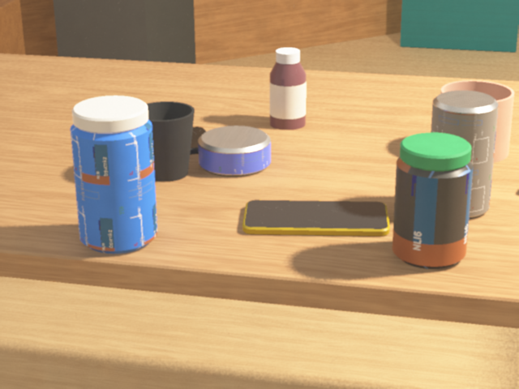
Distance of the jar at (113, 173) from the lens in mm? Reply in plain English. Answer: About 965 millimeters.
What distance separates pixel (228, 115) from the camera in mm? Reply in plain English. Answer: Roughly 1379 millimeters from the viewpoint.
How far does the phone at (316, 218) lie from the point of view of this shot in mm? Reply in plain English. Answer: It's 1056 millimeters away.
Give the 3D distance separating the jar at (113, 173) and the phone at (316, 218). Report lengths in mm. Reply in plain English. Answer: Approximately 220 millimeters.
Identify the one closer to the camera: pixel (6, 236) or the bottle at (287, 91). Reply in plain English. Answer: Pixel (6, 236), I think.
